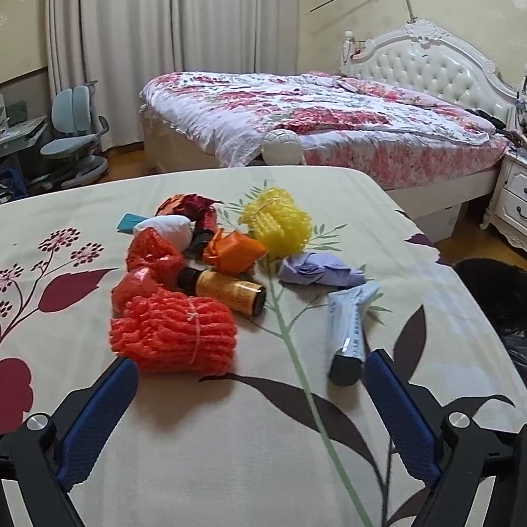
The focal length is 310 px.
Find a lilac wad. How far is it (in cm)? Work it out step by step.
Position in the image: (319, 272)
Edges: (279, 265), (364, 273)
Span in pixels = √((364 − 279)² + (273 − 265)²) = 85 px
True span ≈ 7.5 cm
Distance from the camera = focal length × true span ÷ span in pixels = 310 × 7.5 ÷ 85 = 27.4 cm
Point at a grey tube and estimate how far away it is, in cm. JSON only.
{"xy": [349, 332], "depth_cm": 18.5}
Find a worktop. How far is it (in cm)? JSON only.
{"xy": [195, 489], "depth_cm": 13.9}
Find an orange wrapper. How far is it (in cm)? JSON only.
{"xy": [233, 249], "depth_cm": 23.2}
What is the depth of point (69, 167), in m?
2.215
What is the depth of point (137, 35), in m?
2.020
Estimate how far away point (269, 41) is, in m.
2.574
